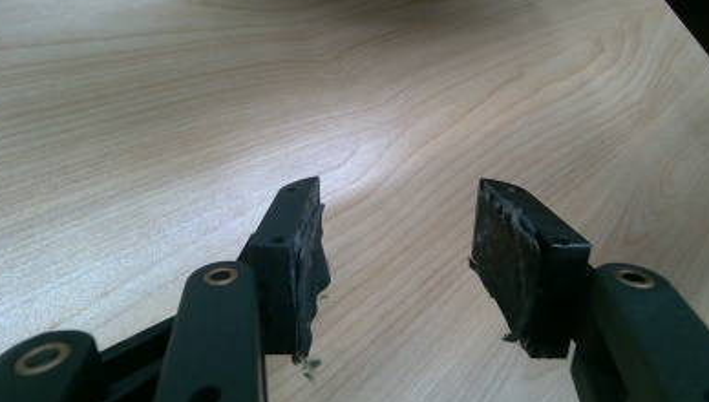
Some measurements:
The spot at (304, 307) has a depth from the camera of 8.2 cm.
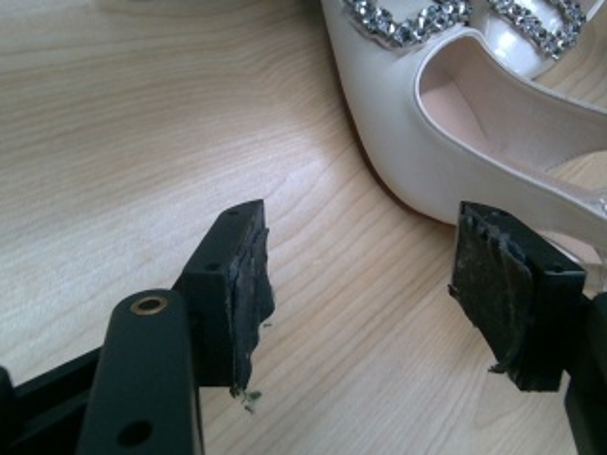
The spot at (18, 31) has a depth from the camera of 14.7 cm.
